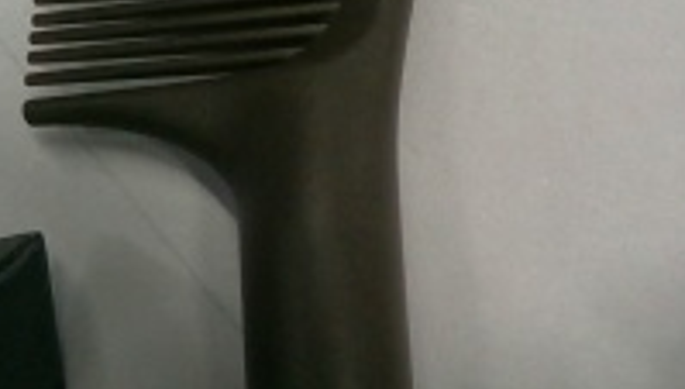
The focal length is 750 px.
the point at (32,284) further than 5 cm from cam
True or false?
True
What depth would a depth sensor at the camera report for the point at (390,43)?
Approximately 9.0 cm
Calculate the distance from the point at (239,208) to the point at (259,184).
Approximately 0.4 cm
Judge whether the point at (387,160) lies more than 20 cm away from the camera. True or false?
False
